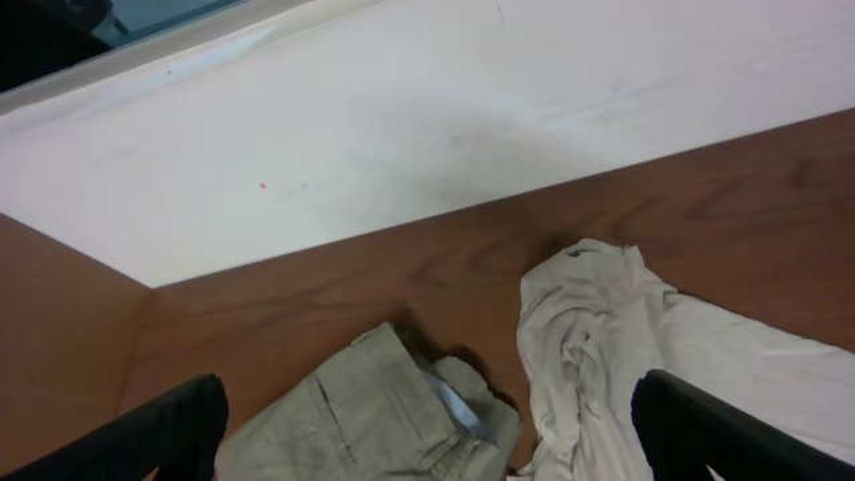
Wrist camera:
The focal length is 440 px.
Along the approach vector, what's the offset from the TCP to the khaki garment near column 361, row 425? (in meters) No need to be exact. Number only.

0.26

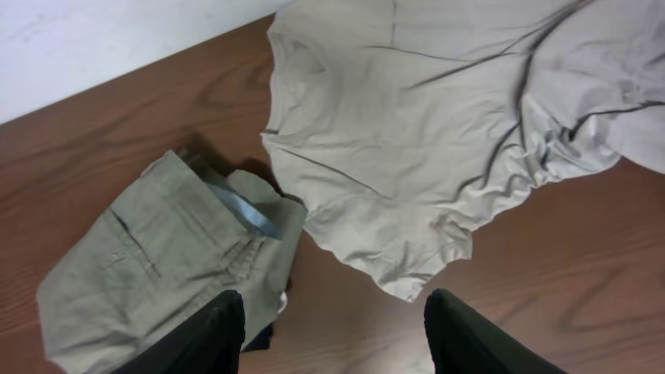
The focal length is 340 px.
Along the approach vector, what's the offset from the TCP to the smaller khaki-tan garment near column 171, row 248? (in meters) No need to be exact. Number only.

0.25

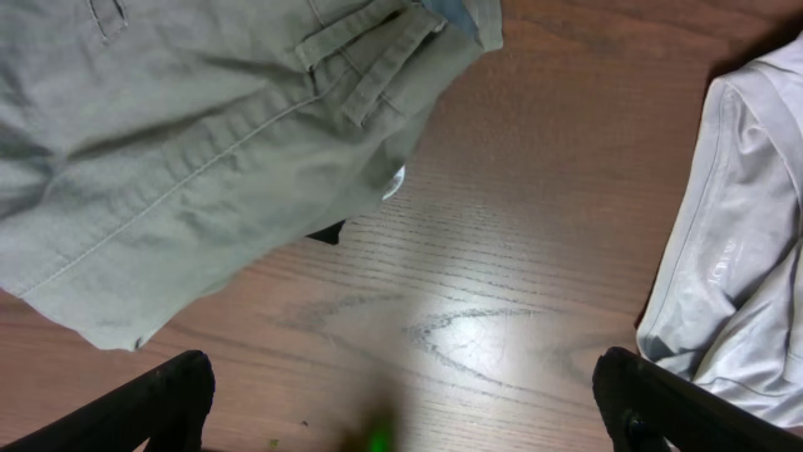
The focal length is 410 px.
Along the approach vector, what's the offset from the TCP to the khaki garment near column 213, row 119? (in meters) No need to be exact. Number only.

0.09

